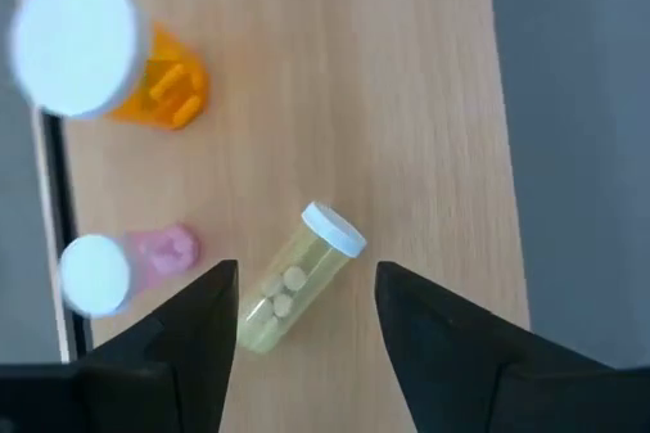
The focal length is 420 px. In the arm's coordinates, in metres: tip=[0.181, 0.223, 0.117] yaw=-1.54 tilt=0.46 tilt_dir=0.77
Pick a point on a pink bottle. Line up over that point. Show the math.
Pink bottle: at (125, 264)
Where the gripper would land: (339, 255)
Gap right in the image ≈ -0.059 m
Gap up in the image ≈ 0.001 m
Image right, in the arm's axes = (cos(yaw), sin(yaw)) = (cos(-1.54), sin(-1.54)) = (0.031, -1.000)
Image up, in the arm's axes = (-sin(yaw), cos(yaw)) = (1.000, 0.031)
Move = gap right × image right + gap up × image up = -0.059 × (0.031, -1.000) + 0.001 × (1.000, 0.031) = (-0.001, 0.059) m
Goal = tip + move = (0.181, 0.223) + (-0.001, 0.059) = (0.180, 0.282) m
Length of the move = √((-0.001)² + 0.059²) = 0.059 m
Lined up to begin with (within 0.02 m)? 0.059 ≥ 0.02, so no
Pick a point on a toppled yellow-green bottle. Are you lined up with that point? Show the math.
Toppled yellow-green bottle: at (297, 278)
Where the gripper would land: (339, 255)
Gap right in the image ≈ -0.021 m
Gap up in the image ≈ -0.013 m
Image right, in the arm's axes = (cos(yaw), sin(yaw)) = (cos(-1.54), sin(-1.54)) = (0.031, -1.000)
Image up, in the arm's axes = (-sin(yaw), cos(yaw)) = (1.000, 0.031)
Move = gap right × image right + gap up × image up = -0.021 × (0.031, -1.000) + (-0.013) × (1.000, 0.031) = (-0.014, 0.021) m
Goal = tip + move = (0.181, 0.223) + (-0.014, 0.021) = (0.167, 0.244) m
Length of the move = √((-0.014)² + 0.021²) = 0.025 m
Lined up (within 0.02 m)? 0.025 ≥ 0.02, so no
